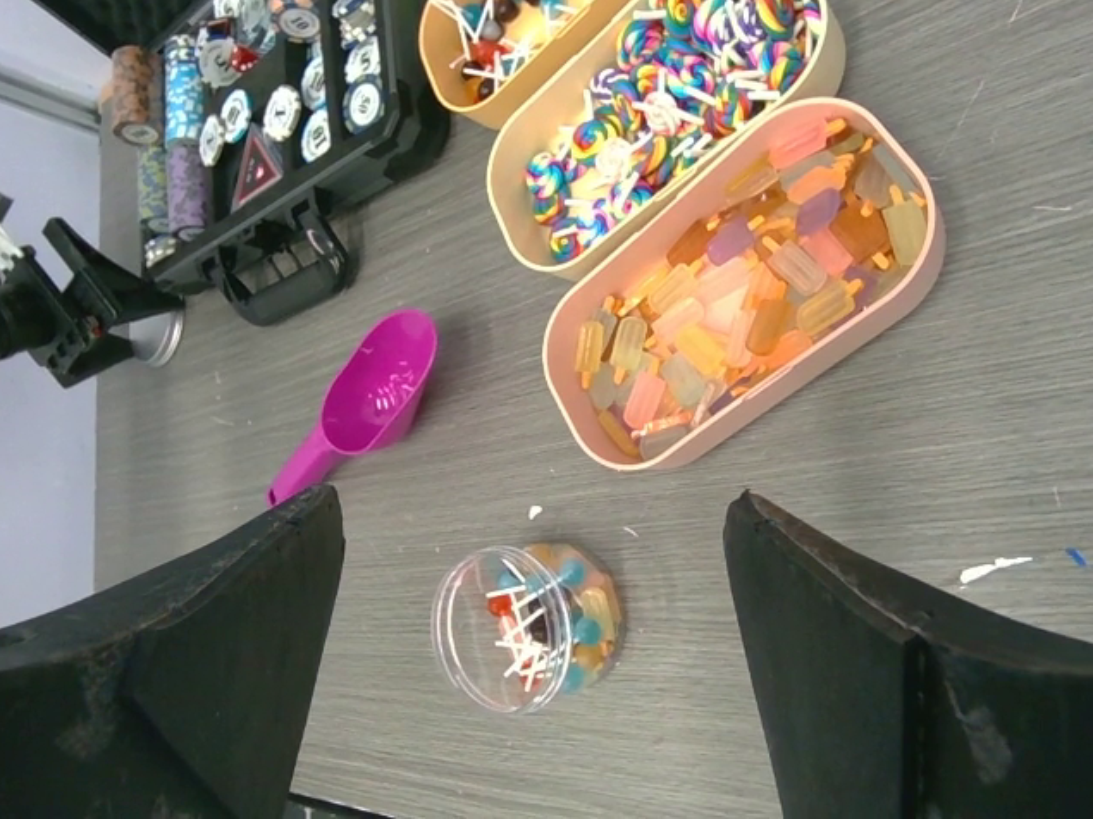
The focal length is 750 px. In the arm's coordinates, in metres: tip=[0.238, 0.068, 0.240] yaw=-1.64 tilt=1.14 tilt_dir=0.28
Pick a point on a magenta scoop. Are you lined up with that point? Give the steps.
Magenta scoop: at (370, 401)
Spot straight below the gripper: (849, 515)
Offset right in the image ≈ -0.295 m
Offset up in the image ≈ 0.079 m
Image right, in the arm's axes = (cos(yaw), sin(yaw)) = (cos(-1.64), sin(-1.64)) = (-0.069, -0.998)
Image up, in the arm's axes = (-sin(yaw), cos(yaw)) = (0.998, -0.069)
Move = offset right * image right + offset up * image up = -0.295 * (-0.069, -0.998) + 0.079 * (0.998, -0.069) = (0.099, 0.289) m
Goal = tip + move = (0.238, 0.068) + (0.099, 0.289) = (0.337, 0.357) m
Length of the move = sqrt(0.099^2 + 0.289^2) = 0.305 m
Lined up (within 0.02 m)? 0.305 >= 0.02, so no
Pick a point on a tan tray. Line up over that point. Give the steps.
Tan tray: at (699, 198)
Spot straight below the gripper: (849, 515)
Offset right in the image ≈ -0.051 m
Offset up in the image ≈ 0.151 m
Image right, in the arm's axes = (cos(yaw), sin(yaw)) = (cos(-1.64), sin(-1.64)) = (-0.069, -0.998)
Image up, in the arm's axes = (-sin(yaw), cos(yaw)) = (0.998, -0.069)
Move = offset right * image right + offset up * image up = -0.051 * (-0.069, -0.998) + 0.151 * (0.998, -0.069) = (0.154, 0.040) m
Goal = tip + move = (0.238, 0.068) + (0.154, 0.040) = (0.392, 0.108) m
Length of the move = sqrt(0.154^2 + 0.040^2) = 0.159 m
Lined up already (within 0.02 m)? 0.159 >= 0.02, so no
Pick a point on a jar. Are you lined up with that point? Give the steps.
Jar: at (527, 611)
Spot straight below the gripper: (849, 515)
Offset right in the image ≈ -0.164 m
Offset up in the image ≈ -0.049 m
Image right, in the arm's axes = (cos(yaw), sin(yaw)) = (cos(-1.64), sin(-1.64)) = (-0.069, -0.998)
Image up, in the arm's axes = (-sin(yaw), cos(yaw)) = (0.998, -0.069)
Move = offset right * image right + offset up * image up = -0.164 * (-0.069, -0.998) + (-0.049) * (0.998, -0.069) = (-0.038, 0.167) m
Goal = tip + move = (0.238, 0.068) + (-0.038, 0.167) = (0.200, 0.235) m
Length of the move = sqrt((-0.038)^2 + 0.167^2) = 0.171 m
Lined up (within 0.02 m)? 0.171 >= 0.02, so no
